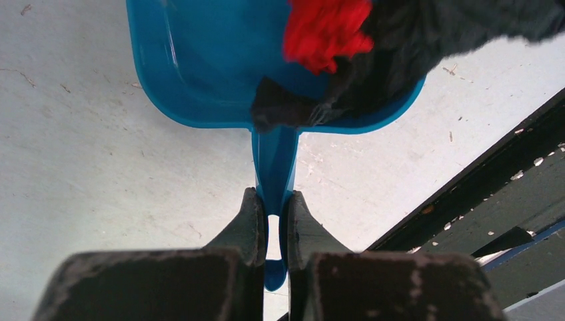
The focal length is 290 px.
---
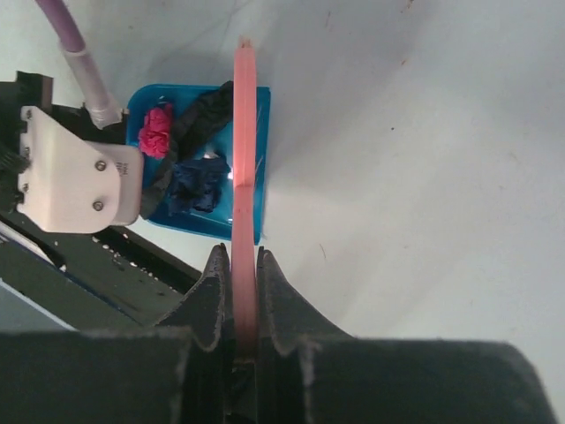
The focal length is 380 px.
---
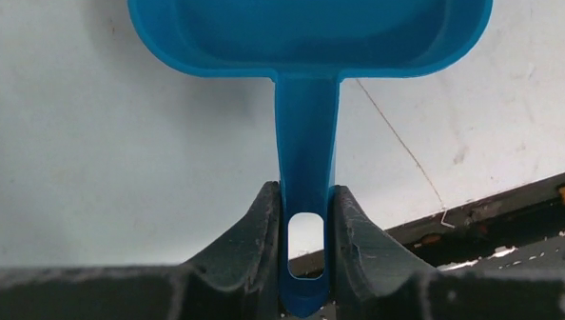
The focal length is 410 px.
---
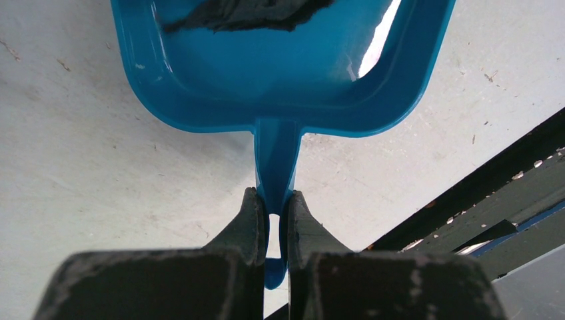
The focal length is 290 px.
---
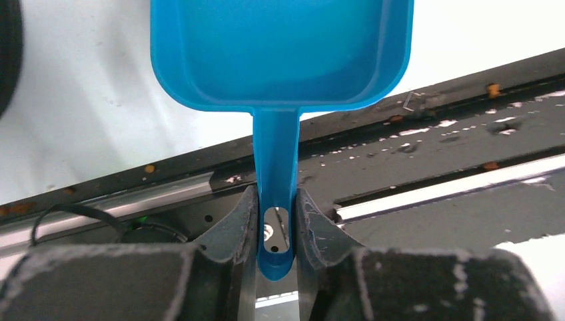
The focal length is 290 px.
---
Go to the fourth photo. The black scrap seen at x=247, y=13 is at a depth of 11.8 cm.
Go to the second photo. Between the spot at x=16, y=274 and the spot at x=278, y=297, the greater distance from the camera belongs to the spot at x=16, y=274.
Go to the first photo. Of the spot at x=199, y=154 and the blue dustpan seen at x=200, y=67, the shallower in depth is the blue dustpan seen at x=200, y=67.
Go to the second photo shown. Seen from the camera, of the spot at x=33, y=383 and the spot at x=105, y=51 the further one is the spot at x=105, y=51.
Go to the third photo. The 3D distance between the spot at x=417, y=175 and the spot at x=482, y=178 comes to 3.0 cm.
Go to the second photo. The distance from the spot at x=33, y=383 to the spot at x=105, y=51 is 33.2 cm.
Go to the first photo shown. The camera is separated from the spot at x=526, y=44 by 13.8 cm.
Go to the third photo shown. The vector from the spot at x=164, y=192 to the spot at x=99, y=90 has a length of 5.0 cm.
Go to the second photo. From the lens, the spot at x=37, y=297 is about 39.8 cm away.
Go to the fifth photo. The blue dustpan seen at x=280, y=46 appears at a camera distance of 13.4 cm.
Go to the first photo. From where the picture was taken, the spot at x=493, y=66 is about 14.4 cm away.
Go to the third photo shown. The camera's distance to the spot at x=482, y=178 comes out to 17.8 cm.
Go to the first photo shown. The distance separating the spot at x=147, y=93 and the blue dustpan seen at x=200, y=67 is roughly 2.9 cm.
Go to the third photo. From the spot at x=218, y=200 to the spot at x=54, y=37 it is 9.1 cm.
